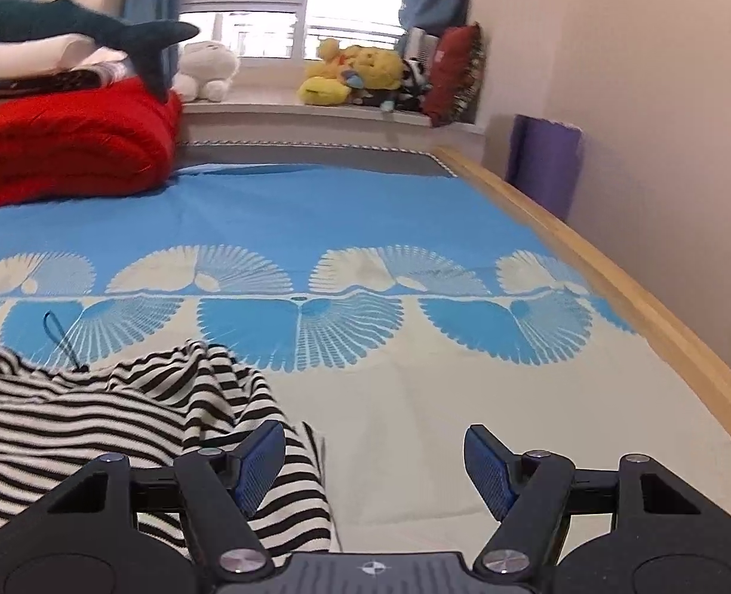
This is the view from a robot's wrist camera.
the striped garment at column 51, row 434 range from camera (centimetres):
27.8
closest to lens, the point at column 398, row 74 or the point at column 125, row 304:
point at column 125, row 304
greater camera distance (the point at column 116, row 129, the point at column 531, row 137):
point at column 531, row 137
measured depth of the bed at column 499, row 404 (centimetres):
44.2
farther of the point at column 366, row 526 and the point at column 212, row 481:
point at column 366, row 526
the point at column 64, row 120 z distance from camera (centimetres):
75.6
